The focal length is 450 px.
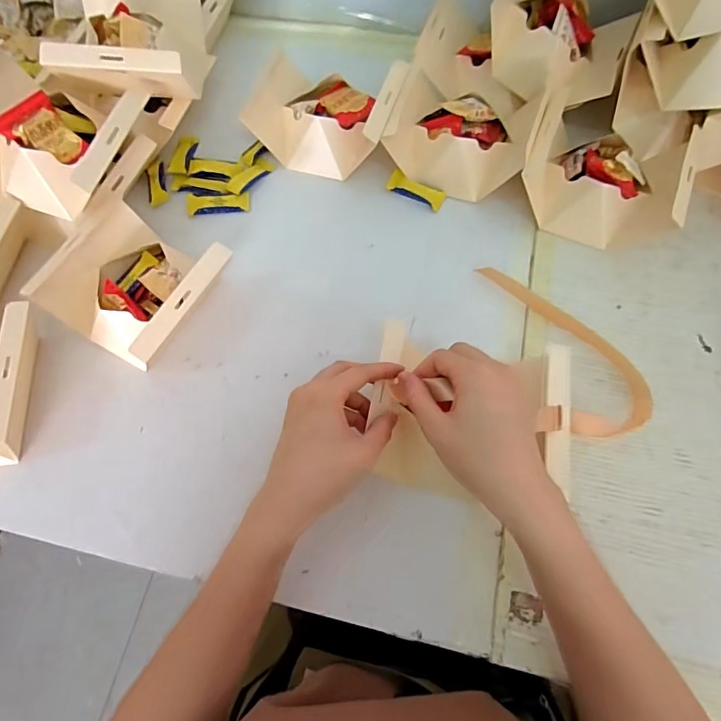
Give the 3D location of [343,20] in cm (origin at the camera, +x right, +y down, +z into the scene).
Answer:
(-2.3, -46.8, 62.6)

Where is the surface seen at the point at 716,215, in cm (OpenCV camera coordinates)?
(38.6, -15.7, 49.3)

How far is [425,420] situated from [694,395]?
292mm

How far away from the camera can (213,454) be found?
0.416m

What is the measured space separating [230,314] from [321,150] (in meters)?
0.212

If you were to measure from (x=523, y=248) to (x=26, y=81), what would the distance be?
1.787 ft

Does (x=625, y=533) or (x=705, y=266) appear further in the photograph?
(x=705, y=266)

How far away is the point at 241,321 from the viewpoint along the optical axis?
18.25 inches

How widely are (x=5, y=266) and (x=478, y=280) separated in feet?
1.579

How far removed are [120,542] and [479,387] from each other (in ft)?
1.040

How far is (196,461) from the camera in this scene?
1.350ft

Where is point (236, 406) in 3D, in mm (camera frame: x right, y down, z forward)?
(-118, 44, 432)

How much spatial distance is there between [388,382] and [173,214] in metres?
0.326

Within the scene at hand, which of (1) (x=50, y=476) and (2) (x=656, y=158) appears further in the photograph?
(2) (x=656, y=158)

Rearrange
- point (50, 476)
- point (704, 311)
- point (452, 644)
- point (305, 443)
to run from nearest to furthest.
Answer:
1. point (305, 443)
2. point (452, 644)
3. point (50, 476)
4. point (704, 311)

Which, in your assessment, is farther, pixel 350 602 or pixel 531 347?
pixel 531 347

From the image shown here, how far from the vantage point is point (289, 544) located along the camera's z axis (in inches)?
12.01

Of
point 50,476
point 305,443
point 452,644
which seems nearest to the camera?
point 305,443

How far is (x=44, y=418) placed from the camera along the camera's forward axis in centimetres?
43.2

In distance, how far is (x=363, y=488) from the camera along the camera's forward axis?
1.288 ft

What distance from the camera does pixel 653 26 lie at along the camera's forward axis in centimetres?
42.7

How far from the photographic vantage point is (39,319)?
45.2 cm

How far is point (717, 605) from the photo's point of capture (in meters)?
0.363
